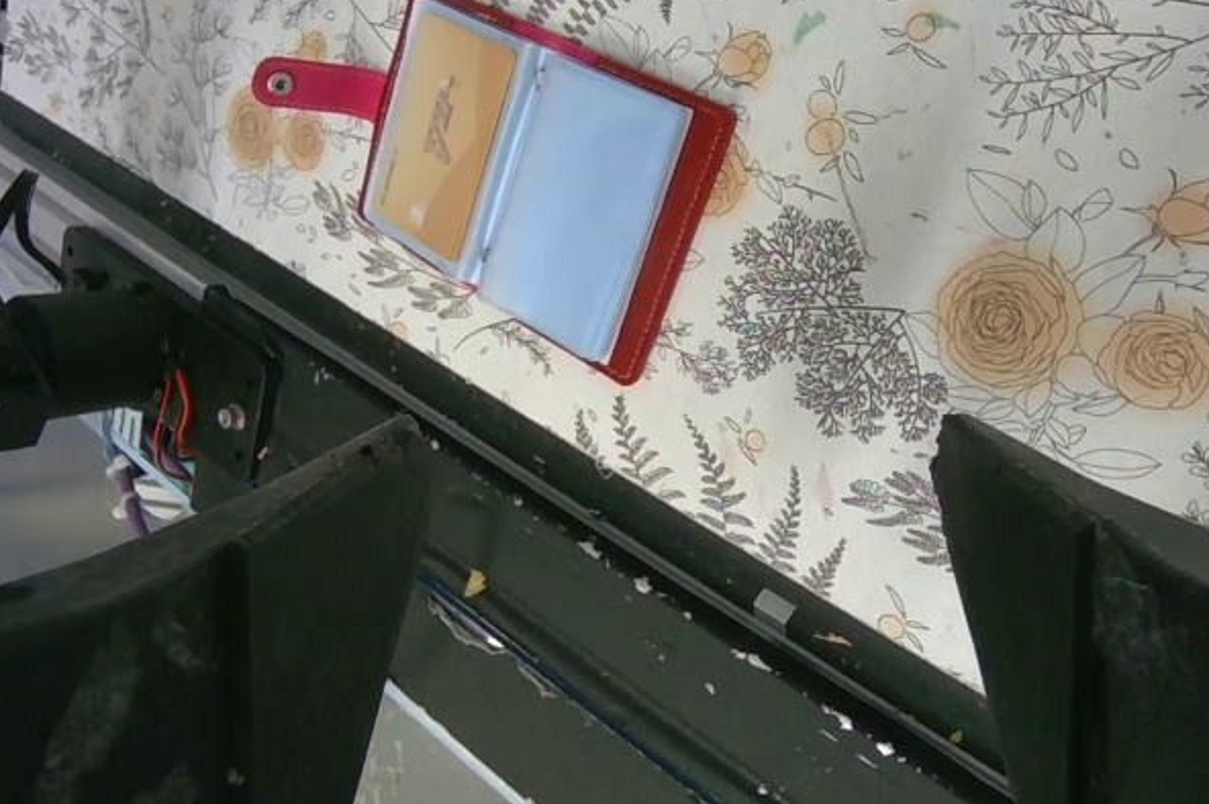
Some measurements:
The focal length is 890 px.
From the lens, the card holder at pixel (548, 154) is about 12.5 inches away.
Measured in 3D, the distance from the card holder at pixel (548, 154) to the orange-yellow credit card at pixel (458, 66) is 2.2 inches.
Judging from the image, the orange-yellow credit card at pixel (458, 66) is about 3.3 inches long.
